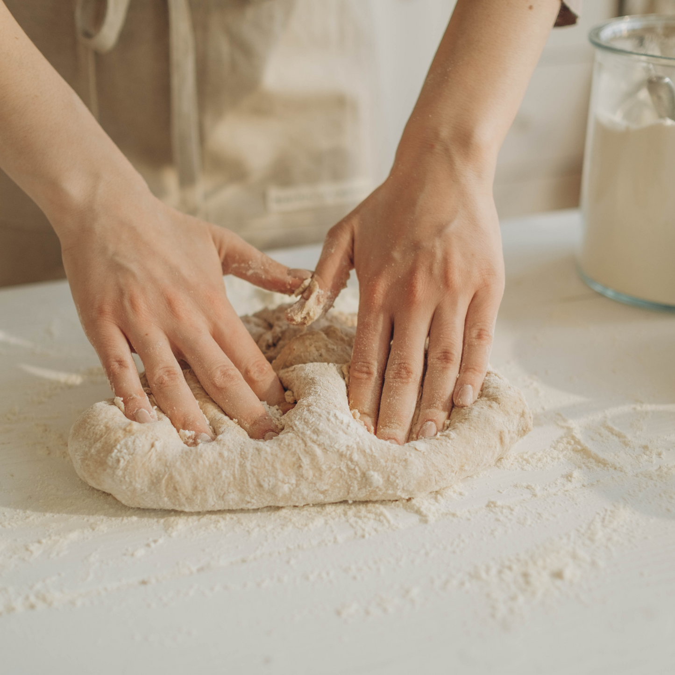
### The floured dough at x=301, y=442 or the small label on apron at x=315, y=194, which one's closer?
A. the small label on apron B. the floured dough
B

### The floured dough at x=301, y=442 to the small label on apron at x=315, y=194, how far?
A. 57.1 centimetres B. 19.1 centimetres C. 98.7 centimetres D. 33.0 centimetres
D

